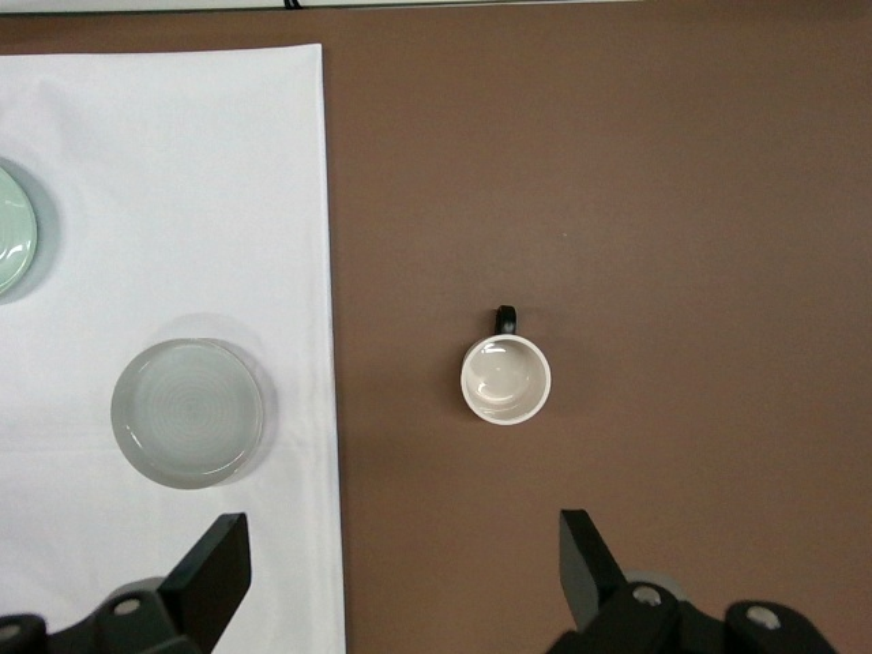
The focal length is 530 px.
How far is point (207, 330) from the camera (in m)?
0.646
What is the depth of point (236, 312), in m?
0.644
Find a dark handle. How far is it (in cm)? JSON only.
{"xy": [507, 316], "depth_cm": 60.6}
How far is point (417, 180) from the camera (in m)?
0.638
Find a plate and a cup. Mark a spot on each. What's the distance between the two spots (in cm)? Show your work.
Plate: at (185, 398), depth ≈ 64.3 cm
Cup: at (504, 374), depth ≈ 63.7 cm
Difference across the image ≈ 39.0 cm
Depth difference = 64.3 − 63.7 = 0.6 cm
Straight-line distance = √(difference across the image² + depth difference²) = √(39.0² + 0.6²) = 39.0 cm
